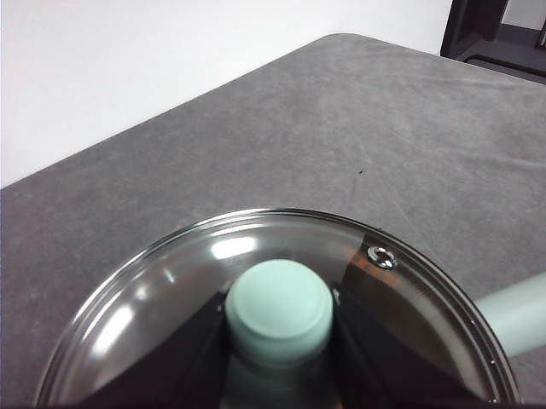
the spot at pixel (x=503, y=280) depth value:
33.6cm
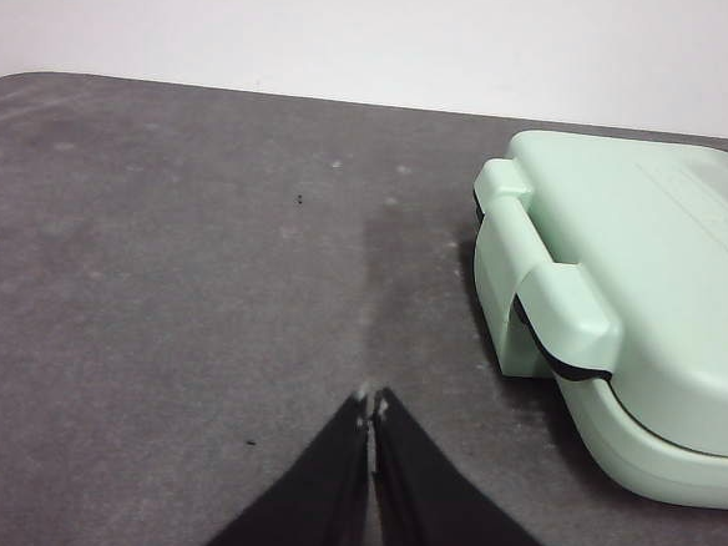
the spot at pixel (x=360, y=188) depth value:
49.1cm
